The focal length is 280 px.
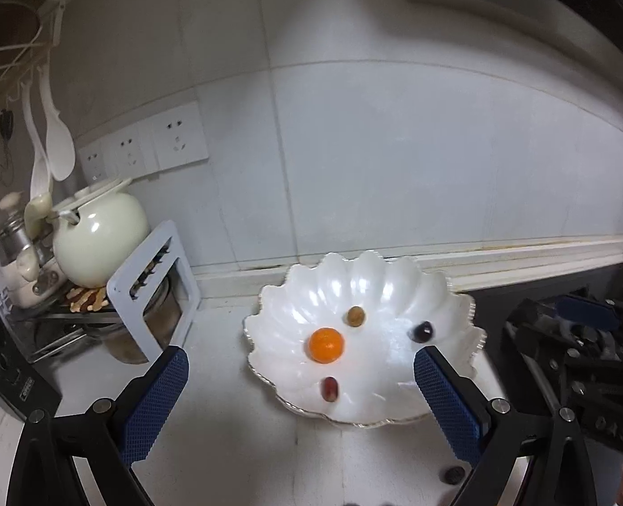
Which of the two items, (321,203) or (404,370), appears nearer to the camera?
(404,370)

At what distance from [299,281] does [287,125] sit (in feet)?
0.740

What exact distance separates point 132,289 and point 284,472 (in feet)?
0.912

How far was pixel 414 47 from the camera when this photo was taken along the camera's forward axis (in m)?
0.287

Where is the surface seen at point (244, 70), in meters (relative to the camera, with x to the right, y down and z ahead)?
(-0.088, -0.251, 0.308)

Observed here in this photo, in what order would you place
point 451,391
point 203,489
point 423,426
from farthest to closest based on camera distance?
point 423,426
point 203,489
point 451,391

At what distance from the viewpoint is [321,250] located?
454 mm

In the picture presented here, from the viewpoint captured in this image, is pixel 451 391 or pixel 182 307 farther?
pixel 182 307

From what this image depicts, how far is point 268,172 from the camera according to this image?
15.19 inches

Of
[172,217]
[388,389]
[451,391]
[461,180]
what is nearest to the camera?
[451,391]

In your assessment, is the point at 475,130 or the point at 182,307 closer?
the point at 475,130

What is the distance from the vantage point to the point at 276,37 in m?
0.285

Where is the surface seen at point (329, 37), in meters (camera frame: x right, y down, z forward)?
(0.027, -0.290, 0.286)

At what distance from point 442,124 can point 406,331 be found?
307 millimetres

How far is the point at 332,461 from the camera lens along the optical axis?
0.219 metres

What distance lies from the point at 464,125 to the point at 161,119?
1.490 ft

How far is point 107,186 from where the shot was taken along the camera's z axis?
275 millimetres

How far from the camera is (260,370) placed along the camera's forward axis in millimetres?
261

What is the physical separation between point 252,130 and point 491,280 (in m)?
0.481

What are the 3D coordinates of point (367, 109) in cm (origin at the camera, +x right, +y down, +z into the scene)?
(7.8, -19.9, 33.9)

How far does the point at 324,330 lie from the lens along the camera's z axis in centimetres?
32.9

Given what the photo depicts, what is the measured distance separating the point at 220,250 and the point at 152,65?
0.333 m

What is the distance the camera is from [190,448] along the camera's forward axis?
0.232m
